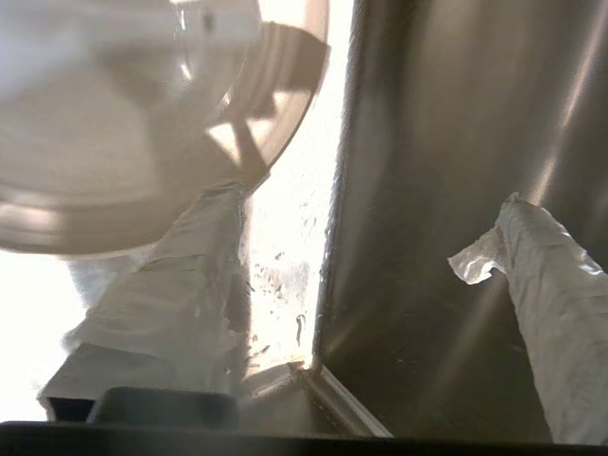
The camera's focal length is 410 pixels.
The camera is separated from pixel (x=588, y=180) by one hundred fifty-five millimetres.
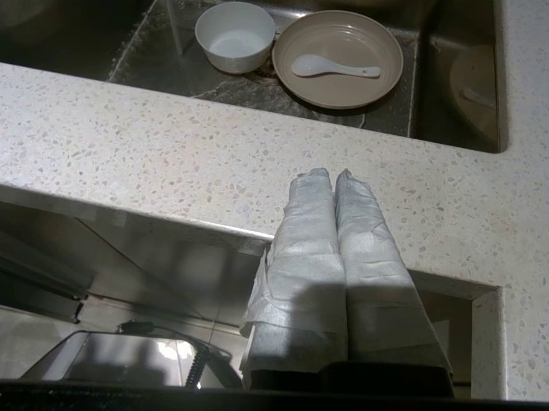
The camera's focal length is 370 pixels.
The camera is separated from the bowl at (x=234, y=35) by five hundred fifty-eight millimetres.
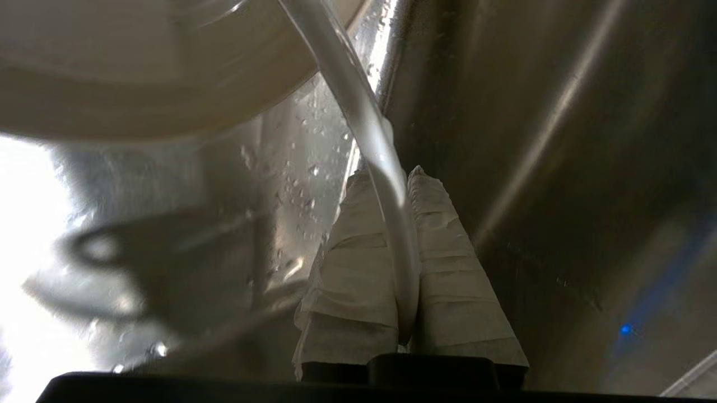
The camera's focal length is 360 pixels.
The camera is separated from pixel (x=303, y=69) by one hundred fifty-four millimetres.
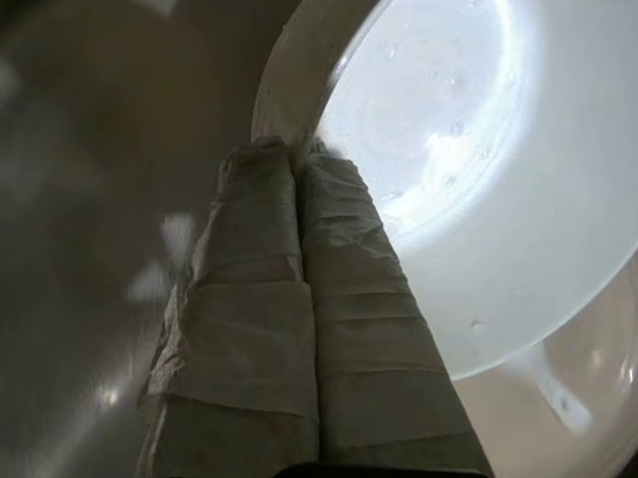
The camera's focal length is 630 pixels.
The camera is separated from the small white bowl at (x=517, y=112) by two hundred sixteen millimetres.
